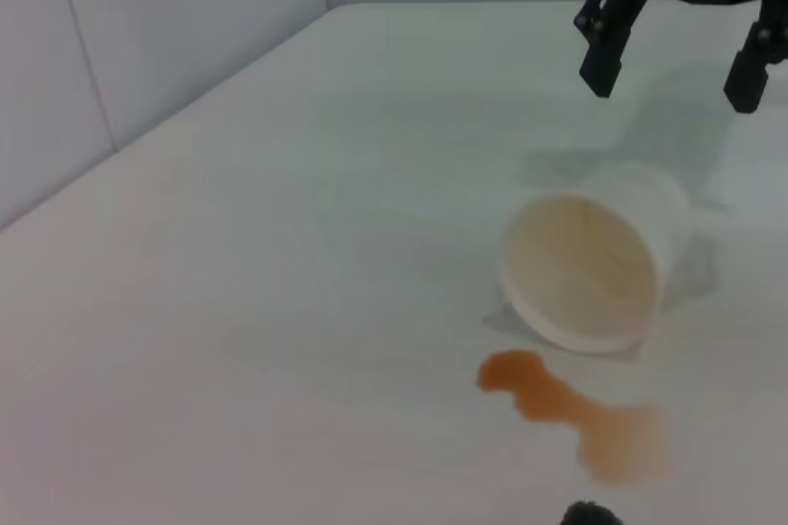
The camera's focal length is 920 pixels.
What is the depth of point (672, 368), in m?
0.381
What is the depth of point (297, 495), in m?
0.331
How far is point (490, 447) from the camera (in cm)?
34.6
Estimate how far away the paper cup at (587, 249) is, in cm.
41.6
